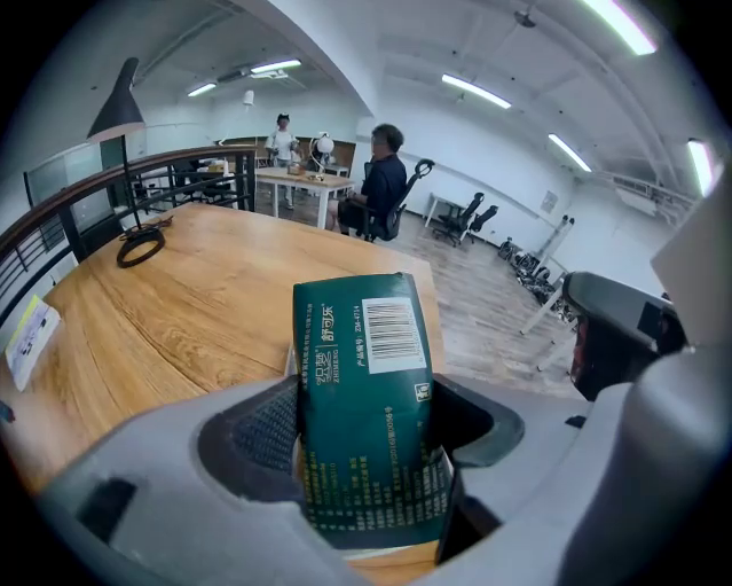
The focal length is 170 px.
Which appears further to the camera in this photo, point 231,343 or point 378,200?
point 378,200

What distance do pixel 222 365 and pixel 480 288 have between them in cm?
264.8

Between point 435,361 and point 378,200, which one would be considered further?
point 378,200

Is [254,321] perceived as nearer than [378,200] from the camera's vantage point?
Yes

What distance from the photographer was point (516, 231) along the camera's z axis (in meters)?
3.713

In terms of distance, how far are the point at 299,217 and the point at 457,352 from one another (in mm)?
2747

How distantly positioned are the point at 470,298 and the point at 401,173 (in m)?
1.548

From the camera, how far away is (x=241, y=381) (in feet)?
0.510

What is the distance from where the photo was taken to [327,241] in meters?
0.431

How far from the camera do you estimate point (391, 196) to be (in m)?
1.320

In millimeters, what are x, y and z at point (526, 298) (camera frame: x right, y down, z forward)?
(2753, 103, 2353)

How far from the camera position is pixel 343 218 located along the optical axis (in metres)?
1.563

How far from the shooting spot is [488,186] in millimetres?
3281

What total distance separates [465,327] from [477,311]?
0.391 meters

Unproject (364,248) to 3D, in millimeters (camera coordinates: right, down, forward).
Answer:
(-3, -119, 451)

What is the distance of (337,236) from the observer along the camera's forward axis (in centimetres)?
46.9

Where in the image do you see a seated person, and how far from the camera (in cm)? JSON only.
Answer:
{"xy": [382, 184], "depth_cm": 122.3}

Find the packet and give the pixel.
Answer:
(362,379)

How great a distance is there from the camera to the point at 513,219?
3.562 meters
